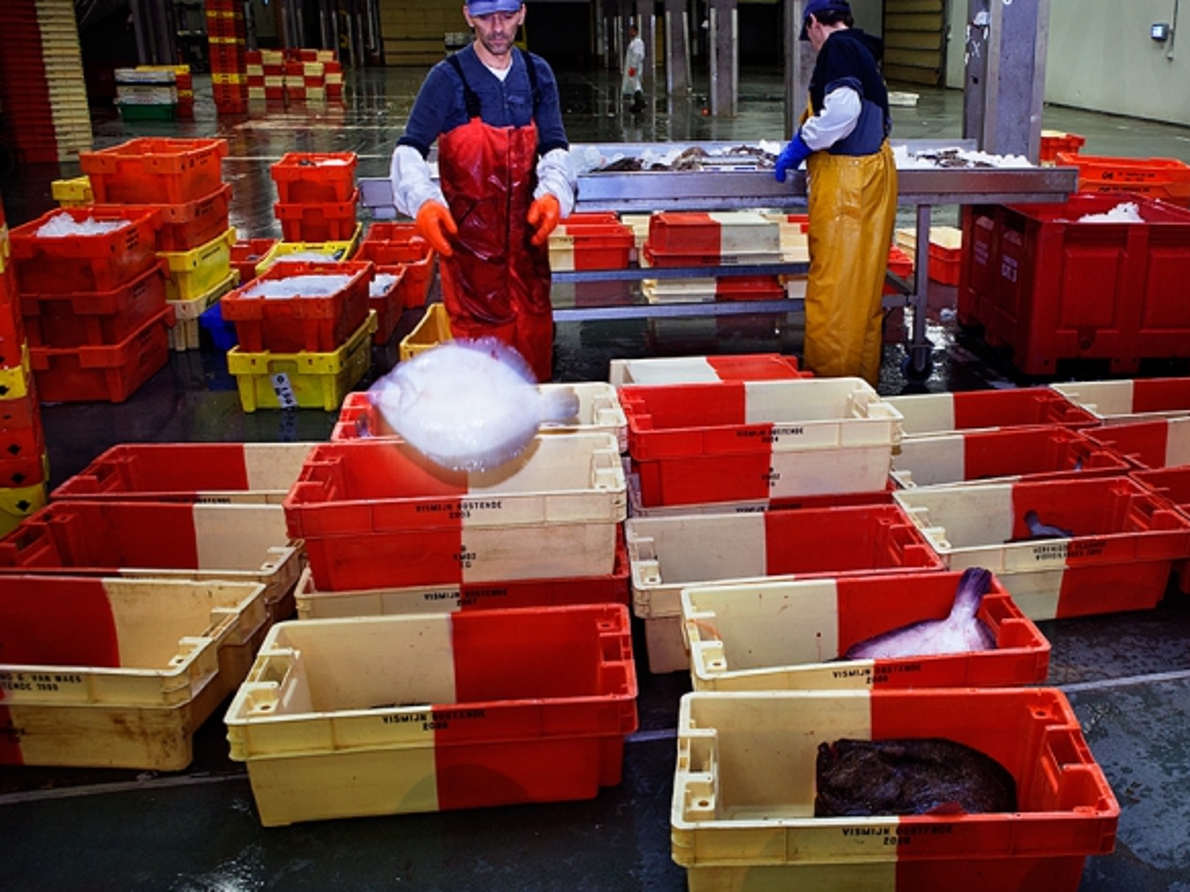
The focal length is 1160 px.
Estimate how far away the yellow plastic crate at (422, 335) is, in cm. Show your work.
Opposite edges: (398, 345), (449, 321)
Real size ≈ 27.8 cm
Apparent size = √((449 − 398)² + (345 − 321)²) = 56 px
Depth = focal length × real size / apparent size = 1160 × 27.8 / 56 = 575.9 cm
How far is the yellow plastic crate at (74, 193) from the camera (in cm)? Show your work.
Opposite edges: (52, 195), (92, 189)
Real size ≈ 26.6 cm
Apparent size = √((92 − 52)² + (195 − 189)²) = 40 px
Depth = focal length × real size / apparent size = 1160 × 26.6 / 40 = 771.4 cm
